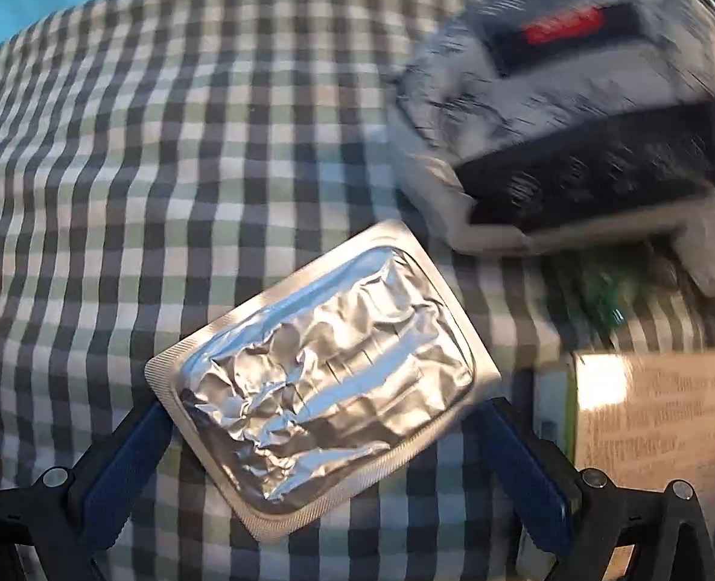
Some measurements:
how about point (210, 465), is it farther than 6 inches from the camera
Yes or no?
no
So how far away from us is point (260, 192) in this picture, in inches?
4.6 inches
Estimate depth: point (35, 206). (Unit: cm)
10.7 centimeters
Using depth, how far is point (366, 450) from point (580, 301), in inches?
3.5 inches
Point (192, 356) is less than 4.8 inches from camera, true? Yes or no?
yes
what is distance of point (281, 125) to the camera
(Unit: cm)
12.5 centimeters
